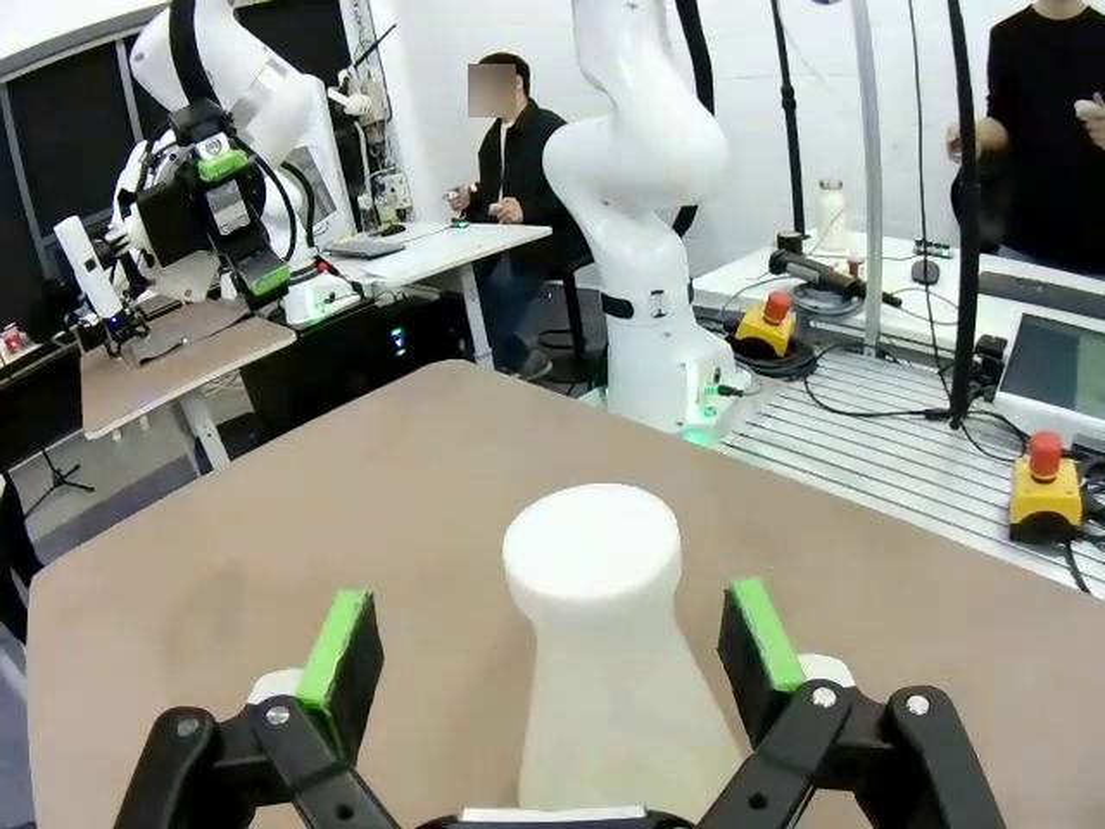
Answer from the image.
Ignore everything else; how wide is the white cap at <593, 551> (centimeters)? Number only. 5
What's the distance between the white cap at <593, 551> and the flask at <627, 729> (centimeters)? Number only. 6
